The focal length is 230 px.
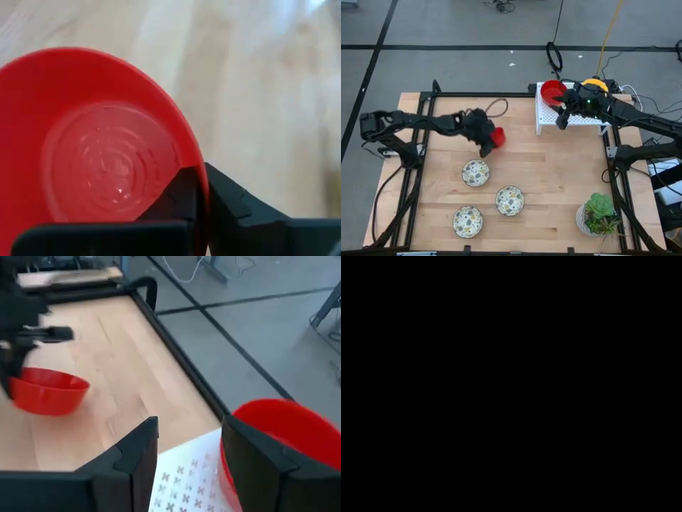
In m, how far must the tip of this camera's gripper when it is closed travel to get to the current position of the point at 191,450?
0.131

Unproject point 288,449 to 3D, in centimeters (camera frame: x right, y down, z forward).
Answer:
(3.6, 2.0, 7.1)

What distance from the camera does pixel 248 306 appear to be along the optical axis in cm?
250.1

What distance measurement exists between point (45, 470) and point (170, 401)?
23.2 cm

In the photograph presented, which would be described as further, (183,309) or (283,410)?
(183,309)

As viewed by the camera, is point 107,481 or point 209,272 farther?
point 209,272

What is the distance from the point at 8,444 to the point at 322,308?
9.193 feet

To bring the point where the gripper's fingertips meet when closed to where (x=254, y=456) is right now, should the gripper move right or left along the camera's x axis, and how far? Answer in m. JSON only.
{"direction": "right", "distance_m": 0.019}

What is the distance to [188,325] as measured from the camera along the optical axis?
6.905ft

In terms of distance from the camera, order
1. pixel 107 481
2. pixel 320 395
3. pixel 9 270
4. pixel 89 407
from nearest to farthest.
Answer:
pixel 107 481
pixel 9 270
pixel 89 407
pixel 320 395

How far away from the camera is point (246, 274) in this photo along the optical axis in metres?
3.070

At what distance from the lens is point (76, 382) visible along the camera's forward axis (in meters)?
0.382

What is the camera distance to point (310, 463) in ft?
0.206

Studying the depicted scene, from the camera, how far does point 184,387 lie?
46.4 cm

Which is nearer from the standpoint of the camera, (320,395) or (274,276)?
(320,395)

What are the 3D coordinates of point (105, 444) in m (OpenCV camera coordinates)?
(-0.104, 0.096, 0.362)

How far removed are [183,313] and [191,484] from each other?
85.44 inches

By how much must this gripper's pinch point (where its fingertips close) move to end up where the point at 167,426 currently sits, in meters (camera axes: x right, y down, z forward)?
(-0.014, 0.054, 0.290)

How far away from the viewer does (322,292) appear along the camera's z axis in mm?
3009

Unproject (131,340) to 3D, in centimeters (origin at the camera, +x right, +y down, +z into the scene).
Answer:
(-9.1, -10.2, 53.5)

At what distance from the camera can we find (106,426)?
38.2 cm

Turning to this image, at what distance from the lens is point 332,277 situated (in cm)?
338.2

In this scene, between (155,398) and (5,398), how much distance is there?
10.28 inches

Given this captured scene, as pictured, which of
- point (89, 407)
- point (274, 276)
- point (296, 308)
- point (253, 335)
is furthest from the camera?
point (274, 276)

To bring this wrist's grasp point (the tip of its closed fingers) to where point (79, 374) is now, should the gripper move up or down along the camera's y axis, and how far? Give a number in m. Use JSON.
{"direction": "up", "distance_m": 0.038}

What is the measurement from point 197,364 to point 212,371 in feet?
0.399

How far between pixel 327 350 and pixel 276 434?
2375 mm
